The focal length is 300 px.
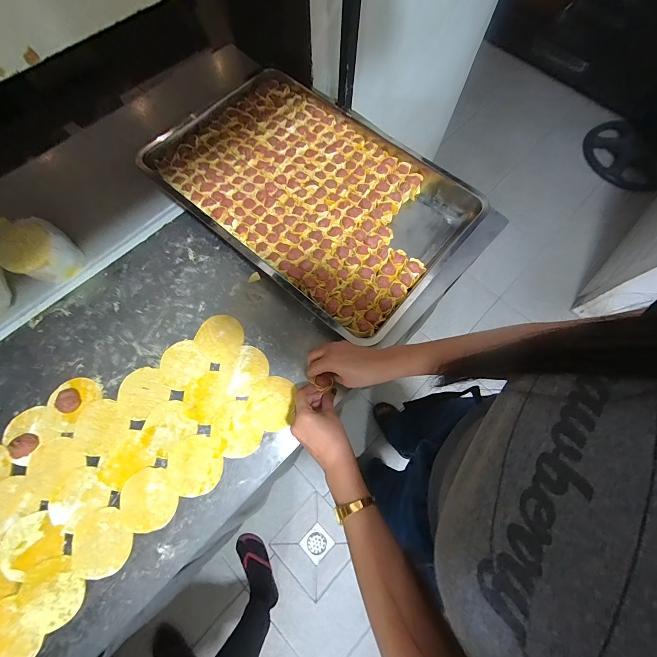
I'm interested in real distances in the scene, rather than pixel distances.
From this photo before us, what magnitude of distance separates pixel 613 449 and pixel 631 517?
3.2cm

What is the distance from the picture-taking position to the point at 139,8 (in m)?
0.400

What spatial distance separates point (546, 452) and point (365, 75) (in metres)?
1.235

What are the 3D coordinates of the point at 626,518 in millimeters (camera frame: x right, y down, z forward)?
(139, 89, 142)

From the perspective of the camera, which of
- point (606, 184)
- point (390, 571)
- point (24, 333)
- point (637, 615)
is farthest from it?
point (606, 184)

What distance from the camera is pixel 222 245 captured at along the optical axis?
0.584 metres

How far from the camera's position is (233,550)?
1101mm

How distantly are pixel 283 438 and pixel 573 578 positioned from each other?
0.387 metres

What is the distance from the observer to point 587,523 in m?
0.150

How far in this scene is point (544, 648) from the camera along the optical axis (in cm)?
13.7

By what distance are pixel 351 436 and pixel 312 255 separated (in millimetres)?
929

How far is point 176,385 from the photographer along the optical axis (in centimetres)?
50.2

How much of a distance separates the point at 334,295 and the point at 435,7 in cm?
93.1

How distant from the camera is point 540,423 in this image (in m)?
0.195

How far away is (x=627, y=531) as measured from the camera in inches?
5.49

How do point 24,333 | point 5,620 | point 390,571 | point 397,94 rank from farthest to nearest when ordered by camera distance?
point 397,94, point 24,333, point 5,620, point 390,571

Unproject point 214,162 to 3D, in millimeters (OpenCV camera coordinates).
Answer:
(-229, -331, 609)

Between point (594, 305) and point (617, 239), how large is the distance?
2.152 ft

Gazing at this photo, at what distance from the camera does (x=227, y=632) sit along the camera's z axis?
105.1 cm

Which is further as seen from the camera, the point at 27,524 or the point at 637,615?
the point at 27,524

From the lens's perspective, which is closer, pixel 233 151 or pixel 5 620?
pixel 5 620

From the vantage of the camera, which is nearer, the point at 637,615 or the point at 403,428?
the point at 637,615

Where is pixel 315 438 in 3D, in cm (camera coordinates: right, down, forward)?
(-1.8, 14.8, 40.9)
